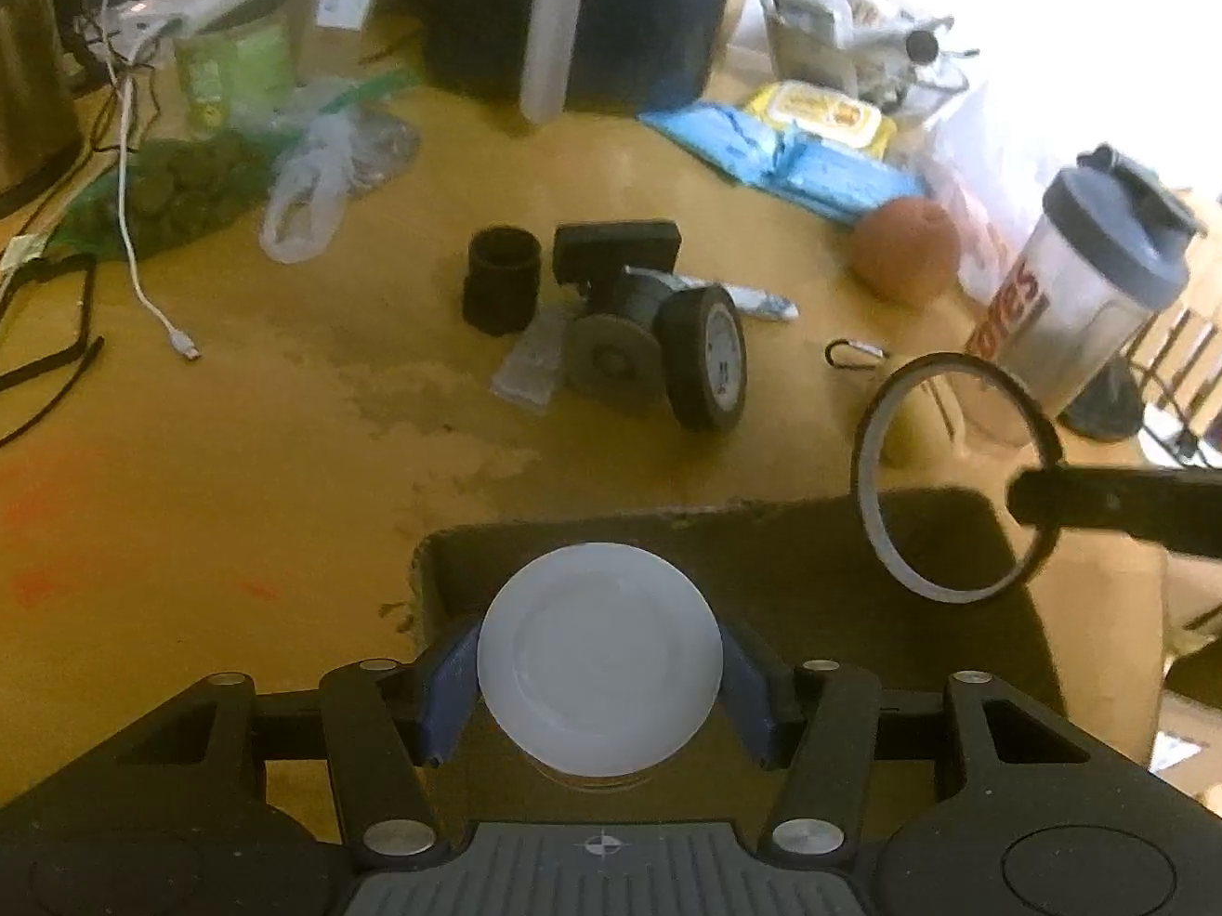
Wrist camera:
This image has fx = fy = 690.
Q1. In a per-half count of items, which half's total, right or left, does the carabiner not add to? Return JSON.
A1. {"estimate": "left"}

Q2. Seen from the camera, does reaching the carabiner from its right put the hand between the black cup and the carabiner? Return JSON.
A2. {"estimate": "no"}

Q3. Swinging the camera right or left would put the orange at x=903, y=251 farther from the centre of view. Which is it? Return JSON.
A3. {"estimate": "left"}

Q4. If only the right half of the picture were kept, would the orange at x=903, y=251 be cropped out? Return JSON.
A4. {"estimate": "no"}

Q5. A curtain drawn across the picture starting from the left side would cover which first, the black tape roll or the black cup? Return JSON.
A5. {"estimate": "the black cup"}

